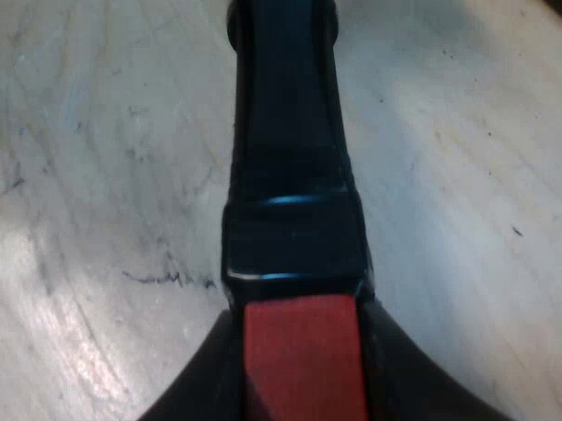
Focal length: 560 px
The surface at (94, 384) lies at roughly 18 centimetres from the camera.
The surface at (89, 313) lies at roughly 19 centimetres from the camera.
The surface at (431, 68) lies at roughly 21 centimetres from the camera.
